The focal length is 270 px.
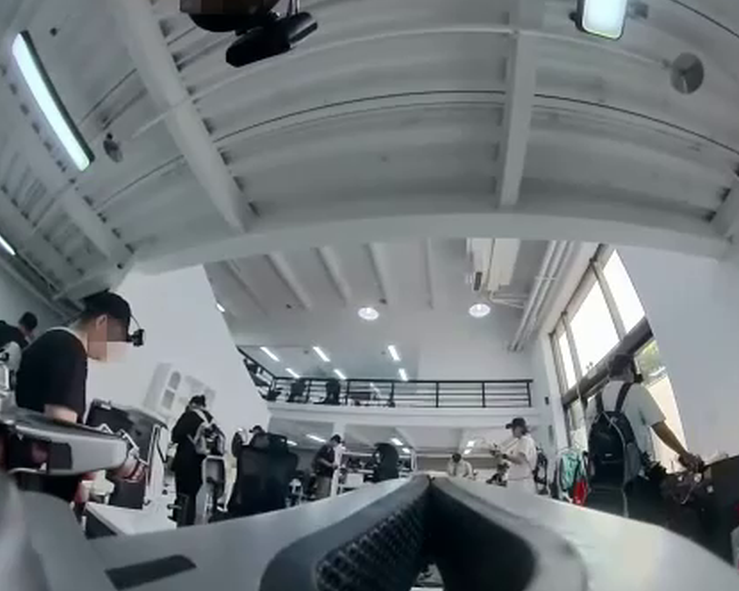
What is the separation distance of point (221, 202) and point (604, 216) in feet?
8.687

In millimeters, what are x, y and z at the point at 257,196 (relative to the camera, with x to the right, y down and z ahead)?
(-883, -776, 2104)

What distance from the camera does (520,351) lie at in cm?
636.6

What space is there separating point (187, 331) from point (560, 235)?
465.9cm

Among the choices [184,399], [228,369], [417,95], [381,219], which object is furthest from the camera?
[228,369]

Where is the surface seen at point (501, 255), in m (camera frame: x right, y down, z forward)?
(2.649, -0.898, 5.121)

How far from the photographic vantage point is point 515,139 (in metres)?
1.241

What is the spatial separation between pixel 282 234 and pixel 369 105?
1.049 meters

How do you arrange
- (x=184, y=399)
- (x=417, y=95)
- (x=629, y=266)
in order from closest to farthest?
(x=417, y=95)
(x=629, y=266)
(x=184, y=399)

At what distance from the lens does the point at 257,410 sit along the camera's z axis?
525.8 centimetres

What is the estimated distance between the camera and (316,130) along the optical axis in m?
1.648

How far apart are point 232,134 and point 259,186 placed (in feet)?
1.381

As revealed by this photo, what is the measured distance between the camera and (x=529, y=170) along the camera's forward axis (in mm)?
1517

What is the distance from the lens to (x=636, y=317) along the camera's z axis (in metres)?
2.620

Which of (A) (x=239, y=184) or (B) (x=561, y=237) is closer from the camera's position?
(B) (x=561, y=237)

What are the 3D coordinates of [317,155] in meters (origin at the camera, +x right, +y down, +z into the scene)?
(-0.363, -0.928, 1.777)

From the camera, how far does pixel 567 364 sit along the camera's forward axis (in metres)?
4.800

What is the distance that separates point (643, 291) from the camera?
215.7 centimetres

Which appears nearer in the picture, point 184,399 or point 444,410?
point 184,399

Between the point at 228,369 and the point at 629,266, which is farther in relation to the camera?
the point at 228,369

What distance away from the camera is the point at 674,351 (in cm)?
159.3

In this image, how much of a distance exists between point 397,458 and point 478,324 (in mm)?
6219

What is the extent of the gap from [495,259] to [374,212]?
167.49 inches
